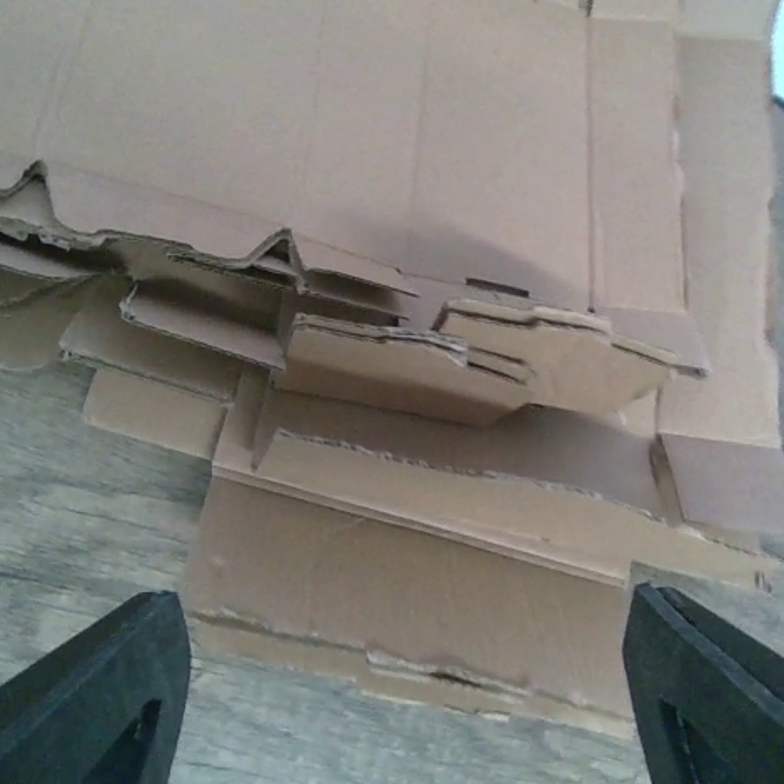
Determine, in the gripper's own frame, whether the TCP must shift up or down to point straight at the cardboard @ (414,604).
down
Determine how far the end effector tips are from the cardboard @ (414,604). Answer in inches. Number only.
5.3
